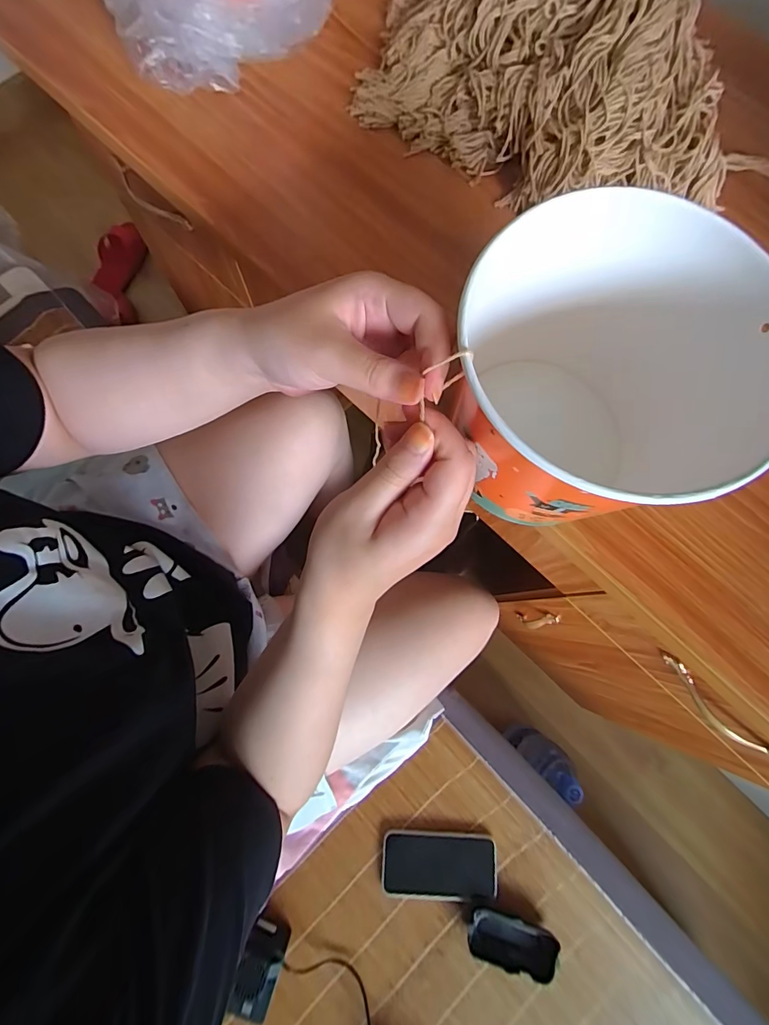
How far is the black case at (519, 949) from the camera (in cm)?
54.0
